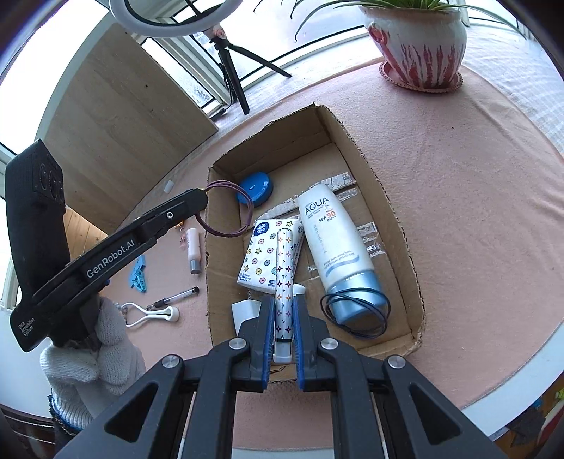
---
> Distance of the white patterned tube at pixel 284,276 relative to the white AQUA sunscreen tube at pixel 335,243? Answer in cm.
roughly 7.2 centimeters
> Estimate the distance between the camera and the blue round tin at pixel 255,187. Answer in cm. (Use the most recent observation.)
roughly 26.3 centimeters
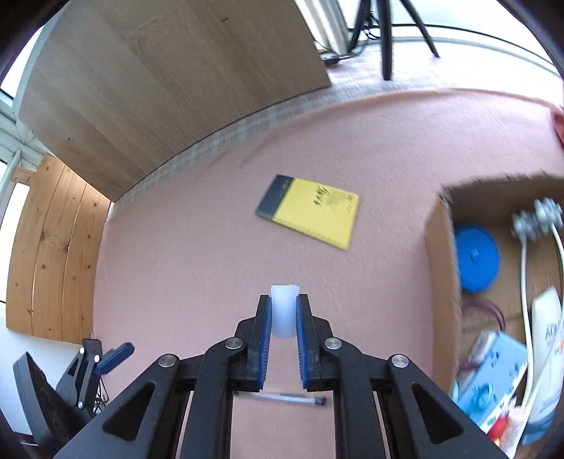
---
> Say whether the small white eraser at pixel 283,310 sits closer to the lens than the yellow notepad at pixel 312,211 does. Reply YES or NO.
YES
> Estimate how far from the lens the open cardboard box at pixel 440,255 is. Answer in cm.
roughly 10.5 centimeters
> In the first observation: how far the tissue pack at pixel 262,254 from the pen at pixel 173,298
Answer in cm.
roughly 19.7 centimeters
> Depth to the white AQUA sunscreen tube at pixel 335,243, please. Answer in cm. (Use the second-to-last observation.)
roughly 17.2 centimeters
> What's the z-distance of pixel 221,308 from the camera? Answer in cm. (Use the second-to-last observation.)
roughly 19.2 centimeters
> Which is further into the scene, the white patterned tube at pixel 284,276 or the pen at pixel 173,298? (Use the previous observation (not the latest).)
the pen
